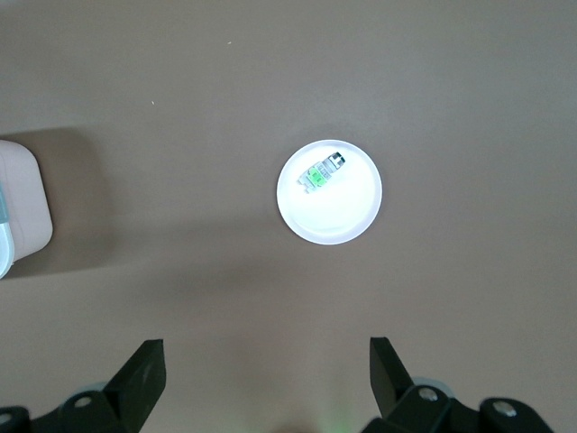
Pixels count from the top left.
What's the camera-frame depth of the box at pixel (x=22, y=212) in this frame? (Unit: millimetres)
Roughly 539 millimeters
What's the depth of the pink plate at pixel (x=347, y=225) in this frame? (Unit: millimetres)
Roughly 634 millimeters
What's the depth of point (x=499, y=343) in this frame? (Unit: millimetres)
Roughly 675 millimeters
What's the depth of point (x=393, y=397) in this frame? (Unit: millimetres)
Roughly 115 millimeters
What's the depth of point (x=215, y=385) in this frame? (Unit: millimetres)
Roughly 687 millimeters
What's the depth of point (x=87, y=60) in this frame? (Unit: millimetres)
Roughly 590 millimeters
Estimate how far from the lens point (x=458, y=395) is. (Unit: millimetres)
Roughly 693 millimeters
